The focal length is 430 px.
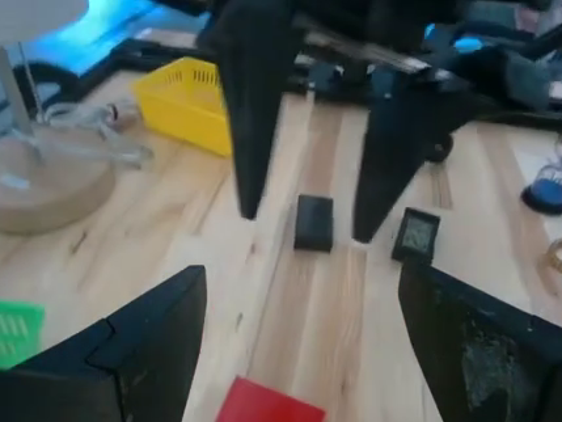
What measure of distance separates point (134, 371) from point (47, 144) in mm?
412

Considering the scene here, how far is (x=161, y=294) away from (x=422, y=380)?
27.3 cm

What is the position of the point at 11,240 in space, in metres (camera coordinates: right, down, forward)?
(-0.245, 0.027, 0.376)

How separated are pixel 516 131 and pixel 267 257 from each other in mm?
422

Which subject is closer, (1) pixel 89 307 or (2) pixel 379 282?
(1) pixel 89 307

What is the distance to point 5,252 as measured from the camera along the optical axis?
36.6cm

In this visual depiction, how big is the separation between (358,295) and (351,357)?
5.9 centimetres

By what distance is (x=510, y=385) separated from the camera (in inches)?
2.65

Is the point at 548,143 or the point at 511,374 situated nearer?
the point at 511,374

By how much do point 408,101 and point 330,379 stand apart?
20.0 cm

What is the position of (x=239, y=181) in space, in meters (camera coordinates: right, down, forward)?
(-0.017, -0.012, 0.170)

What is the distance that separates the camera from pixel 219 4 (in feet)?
0.49

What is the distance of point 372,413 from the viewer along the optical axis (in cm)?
28.3

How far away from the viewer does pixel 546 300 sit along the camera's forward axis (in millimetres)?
366

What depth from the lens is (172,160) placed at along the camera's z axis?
0.49 meters

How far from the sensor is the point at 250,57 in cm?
15.0

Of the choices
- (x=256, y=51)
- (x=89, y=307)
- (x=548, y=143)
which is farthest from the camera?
(x=548, y=143)

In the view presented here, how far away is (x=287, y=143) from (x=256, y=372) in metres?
0.30

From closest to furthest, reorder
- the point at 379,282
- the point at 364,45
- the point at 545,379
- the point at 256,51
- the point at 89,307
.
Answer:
the point at 545,379, the point at 256,51, the point at 364,45, the point at 89,307, the point at 379,282

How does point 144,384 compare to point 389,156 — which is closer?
point 144,384

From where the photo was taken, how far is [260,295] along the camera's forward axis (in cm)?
35.1

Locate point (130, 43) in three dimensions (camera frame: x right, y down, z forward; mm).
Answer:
(-254, -281, 700)

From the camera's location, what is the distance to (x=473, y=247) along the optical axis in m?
0.41
